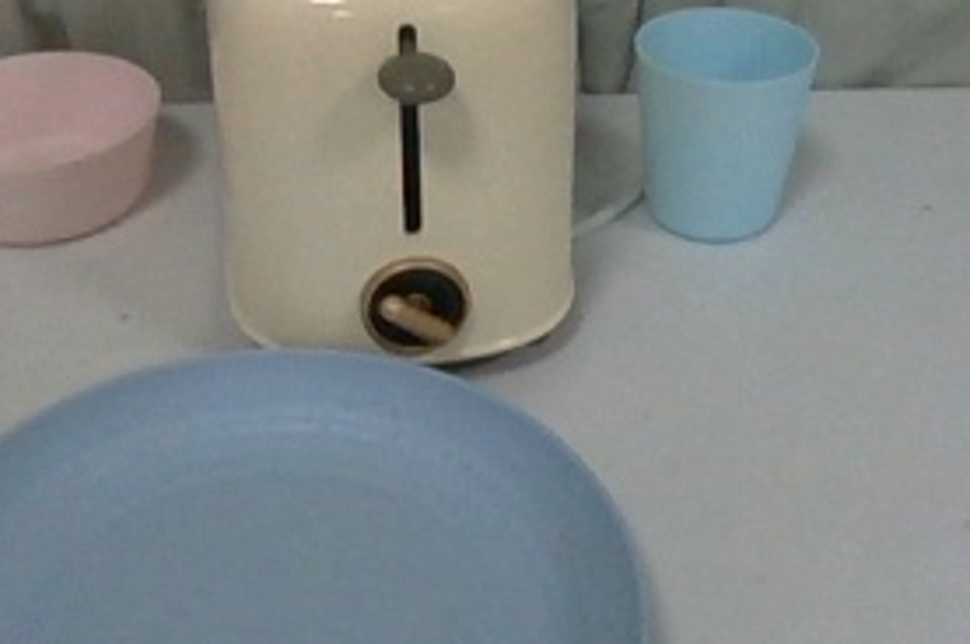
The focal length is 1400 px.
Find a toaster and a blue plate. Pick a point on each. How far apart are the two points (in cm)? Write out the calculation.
Toaster: pixel (316, 141), depth ≈ 47.1 cm
Blue plate: pixel (274, 642), depth ≈ 41.5 cm
Offset in the image plane ≈ 15.1 cm
Depth offset = 47.1 − 41.5 = 5.6 cm
Total distance = √(offset in the image plane² + depth offset²) = √(15.1² + 5.6²) = 16.1 cm
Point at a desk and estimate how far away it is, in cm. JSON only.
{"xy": [936, 383], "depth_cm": 52.3}
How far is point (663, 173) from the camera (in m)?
0.605
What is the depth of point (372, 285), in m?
0.493
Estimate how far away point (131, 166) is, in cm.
62.2
